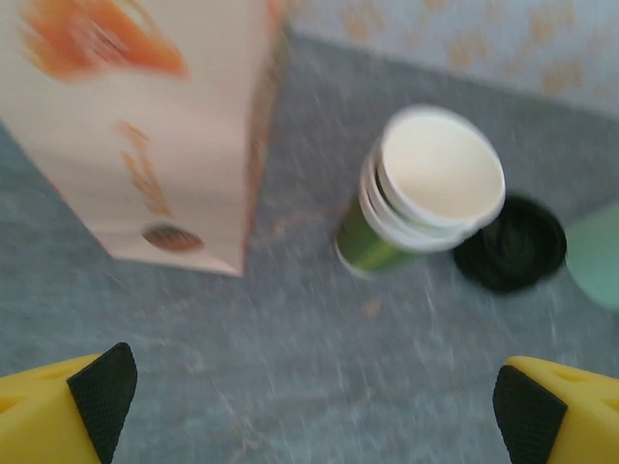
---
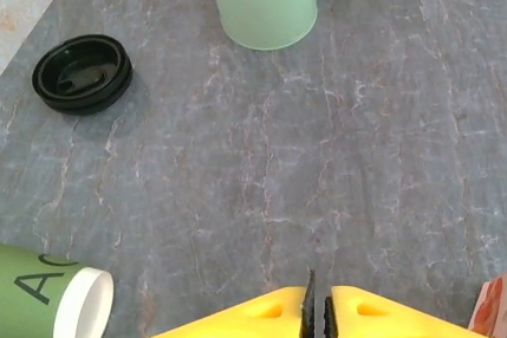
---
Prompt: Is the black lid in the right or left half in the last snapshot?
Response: left

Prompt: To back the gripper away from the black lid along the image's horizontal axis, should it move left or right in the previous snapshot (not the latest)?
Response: left

